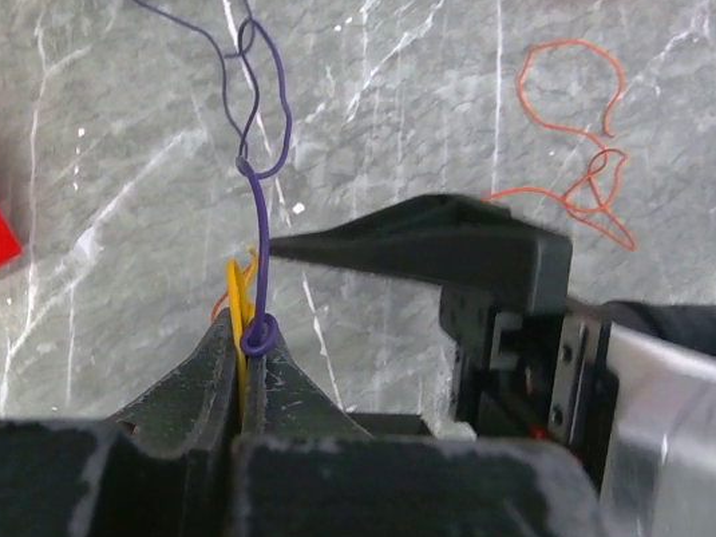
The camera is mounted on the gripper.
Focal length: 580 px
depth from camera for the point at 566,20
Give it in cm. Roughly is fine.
around 46 cm
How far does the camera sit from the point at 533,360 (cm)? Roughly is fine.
around 21 cm
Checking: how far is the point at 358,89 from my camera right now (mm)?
around 368 mm
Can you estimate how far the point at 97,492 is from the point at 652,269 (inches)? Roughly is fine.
around 19 in
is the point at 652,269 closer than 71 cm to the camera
yes
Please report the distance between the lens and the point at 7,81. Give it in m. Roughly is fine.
around 0.27 m
